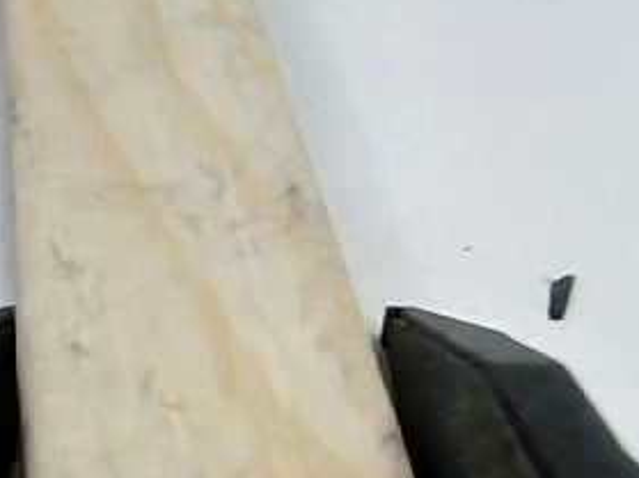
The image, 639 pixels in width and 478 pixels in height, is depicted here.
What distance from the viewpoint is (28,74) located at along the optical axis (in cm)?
9.6

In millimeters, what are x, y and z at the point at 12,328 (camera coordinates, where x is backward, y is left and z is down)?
(-81, 38, 11)

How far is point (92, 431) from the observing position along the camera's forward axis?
0.069 m

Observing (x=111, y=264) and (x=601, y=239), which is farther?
(x=601, y=239)

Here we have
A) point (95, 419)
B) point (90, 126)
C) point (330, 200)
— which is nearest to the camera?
point (95, 419)

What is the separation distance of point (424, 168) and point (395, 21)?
35mm

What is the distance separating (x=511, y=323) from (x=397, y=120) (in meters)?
0.041

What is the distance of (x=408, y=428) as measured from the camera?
8.1 centimetres

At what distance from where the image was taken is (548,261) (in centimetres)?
11.4

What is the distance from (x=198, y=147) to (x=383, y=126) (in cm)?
4.3

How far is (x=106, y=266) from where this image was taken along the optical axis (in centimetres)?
8.1

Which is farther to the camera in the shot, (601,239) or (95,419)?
(601,239)

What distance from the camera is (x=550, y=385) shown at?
7.0 centimetres

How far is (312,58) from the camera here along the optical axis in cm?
13.2

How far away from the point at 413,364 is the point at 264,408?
0.019 meters

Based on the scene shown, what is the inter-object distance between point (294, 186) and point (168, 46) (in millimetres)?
31

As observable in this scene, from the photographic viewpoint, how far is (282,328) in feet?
0.260

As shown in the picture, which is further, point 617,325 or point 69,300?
point 617,325

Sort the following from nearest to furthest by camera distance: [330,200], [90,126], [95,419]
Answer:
[95,419] → [90,126] → [330,200]

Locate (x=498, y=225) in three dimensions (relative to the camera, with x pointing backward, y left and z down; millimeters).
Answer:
(-117, -28, -2)

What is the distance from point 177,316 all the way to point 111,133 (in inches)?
1.17

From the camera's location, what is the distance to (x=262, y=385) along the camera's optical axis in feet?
0.245

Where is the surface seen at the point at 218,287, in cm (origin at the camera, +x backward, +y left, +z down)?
(-8.1, 1.2, 0.6)
